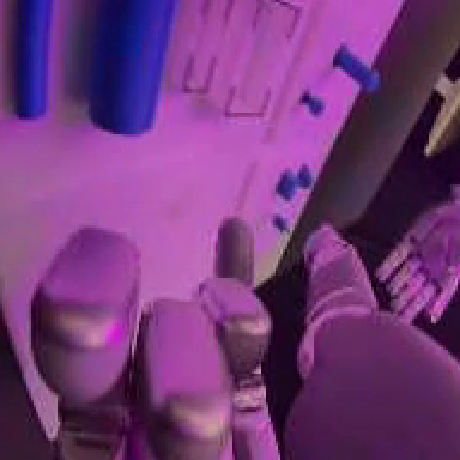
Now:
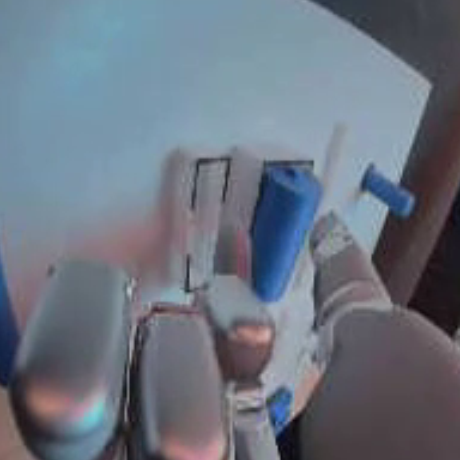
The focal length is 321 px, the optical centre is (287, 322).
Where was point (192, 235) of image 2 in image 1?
[197, 35]
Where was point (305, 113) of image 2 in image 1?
out of view
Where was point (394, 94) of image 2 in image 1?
out of view
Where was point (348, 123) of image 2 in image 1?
out of view
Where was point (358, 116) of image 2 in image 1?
out of view
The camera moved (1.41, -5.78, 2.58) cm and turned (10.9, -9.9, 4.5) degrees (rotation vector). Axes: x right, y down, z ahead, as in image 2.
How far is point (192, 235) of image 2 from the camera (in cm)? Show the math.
In image 1: (197, 35)
Lens distortion: too large to triangulate
Depth by eye ≈ 14.3 cm
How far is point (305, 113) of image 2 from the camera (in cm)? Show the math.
In image 1: out of view, so can't triangulate
Depth by eye ≈ 17.2 cm
